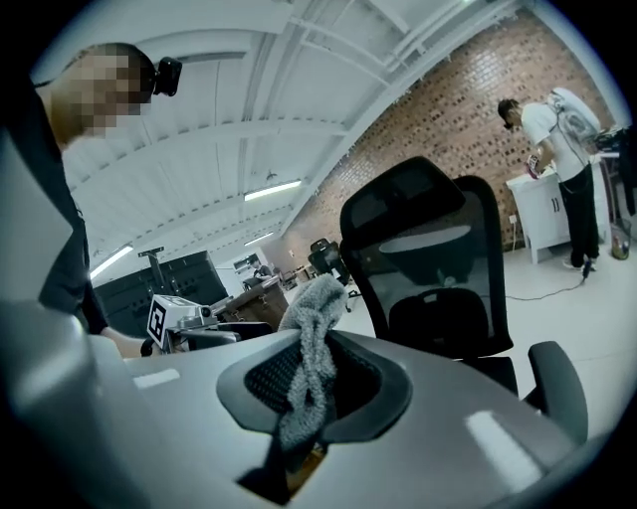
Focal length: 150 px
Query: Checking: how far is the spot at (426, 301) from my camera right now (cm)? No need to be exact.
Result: Roughly 40 cm.
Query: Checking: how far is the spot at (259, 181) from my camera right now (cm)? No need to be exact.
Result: Roughly 273 cm.
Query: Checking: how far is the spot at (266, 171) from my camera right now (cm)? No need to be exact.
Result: Roughly 256 cm.
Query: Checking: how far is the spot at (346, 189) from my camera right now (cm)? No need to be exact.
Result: Roughly 291 cm.
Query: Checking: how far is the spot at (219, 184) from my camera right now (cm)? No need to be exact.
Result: Roughly 217 cm.
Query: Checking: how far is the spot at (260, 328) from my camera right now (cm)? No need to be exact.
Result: Roughly 21 cm.
